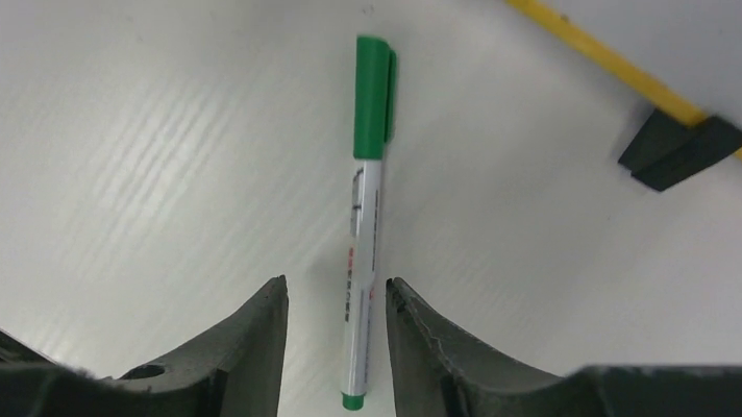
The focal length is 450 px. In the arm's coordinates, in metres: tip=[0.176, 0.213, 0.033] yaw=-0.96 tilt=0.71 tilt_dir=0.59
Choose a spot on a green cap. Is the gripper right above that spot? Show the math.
Green cap: pixel (377, 60)
Going straight down, the gripper lands at: (335, 264)
Offset right in the image ≈ 0.016 m
Offset up in the image ≈ 0.075 m
Image right, in the arm's axes = (cos(yaw), sin(yaw)) = (cos(-0.96), sin(-0.96)) = (0.574, -0.819)
Image up, in the arm's axes = (-sin(yaw), cos(yaw)) = (0.819, 0.574)
Move = offset right · image right + offset up · image up = 0.016 · (0.574, -0.819) + 0.075 · (0.819, 0.574) = (0.071, 0.030) m
Goal = tip + move = (0.176, 0.213) + (0.071, 0.030) = (0.247, 0.243) m
Length of the move = √(0.071² + 0.030²) = 0.077 m
Lined up (within 0.02 m)? 0.077 ≥ 0.02, so no
